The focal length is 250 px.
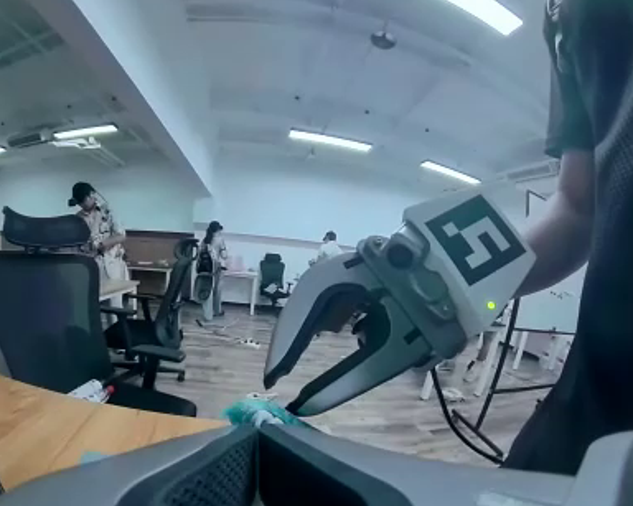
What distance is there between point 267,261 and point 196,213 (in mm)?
1614

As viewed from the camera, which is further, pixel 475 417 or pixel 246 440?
pixel 475 417

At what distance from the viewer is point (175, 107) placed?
2073 mm

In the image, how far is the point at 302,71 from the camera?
2851mm

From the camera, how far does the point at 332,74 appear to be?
290.8cm

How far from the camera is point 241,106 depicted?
3436mm

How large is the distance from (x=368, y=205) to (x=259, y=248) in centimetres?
231.8

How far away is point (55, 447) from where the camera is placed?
0.492ft

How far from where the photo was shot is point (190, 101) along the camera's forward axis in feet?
8.015

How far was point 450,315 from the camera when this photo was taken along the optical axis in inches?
6.35

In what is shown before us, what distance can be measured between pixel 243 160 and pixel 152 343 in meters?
4.071

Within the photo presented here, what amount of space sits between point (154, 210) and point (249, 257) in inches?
79.96

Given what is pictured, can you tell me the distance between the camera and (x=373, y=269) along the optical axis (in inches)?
7.18

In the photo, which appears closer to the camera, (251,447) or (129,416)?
(251,447)

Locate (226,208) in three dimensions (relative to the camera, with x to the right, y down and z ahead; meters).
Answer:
(-1.632, -0.872, 4.446)

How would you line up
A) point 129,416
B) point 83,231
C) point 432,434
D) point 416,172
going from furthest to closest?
point 416,172 > point 432,434 > point 83,231 > point 129,416

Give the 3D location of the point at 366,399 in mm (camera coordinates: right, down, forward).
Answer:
(471, 1203, 1881)

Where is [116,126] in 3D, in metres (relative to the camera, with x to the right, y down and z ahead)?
(-2.767, -2.038, 2.801)

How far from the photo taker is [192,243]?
5.115ft

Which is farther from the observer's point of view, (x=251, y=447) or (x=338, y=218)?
(x=338, y=218)

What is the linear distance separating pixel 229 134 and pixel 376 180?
9.651ft

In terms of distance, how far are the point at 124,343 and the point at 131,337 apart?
0.072 metres

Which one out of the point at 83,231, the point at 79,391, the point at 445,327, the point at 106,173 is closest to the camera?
the point at 445,327
